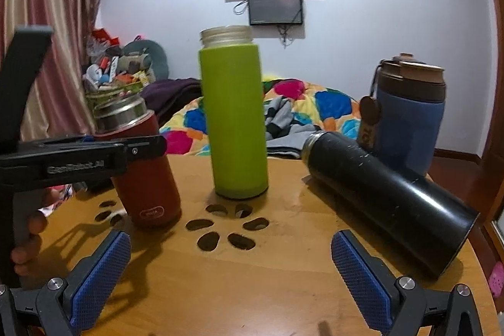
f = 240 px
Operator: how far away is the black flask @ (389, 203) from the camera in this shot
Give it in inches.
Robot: 6.3 inches
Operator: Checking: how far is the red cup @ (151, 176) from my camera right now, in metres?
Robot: 0.204 metres
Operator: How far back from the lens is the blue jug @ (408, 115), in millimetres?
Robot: 175 millimetres
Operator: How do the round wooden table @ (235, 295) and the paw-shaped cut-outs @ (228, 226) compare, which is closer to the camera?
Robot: The round wooden table
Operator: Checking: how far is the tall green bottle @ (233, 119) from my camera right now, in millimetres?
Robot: 227 millimetres
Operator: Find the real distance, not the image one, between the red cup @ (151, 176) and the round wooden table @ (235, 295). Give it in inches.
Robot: 4.8 inches
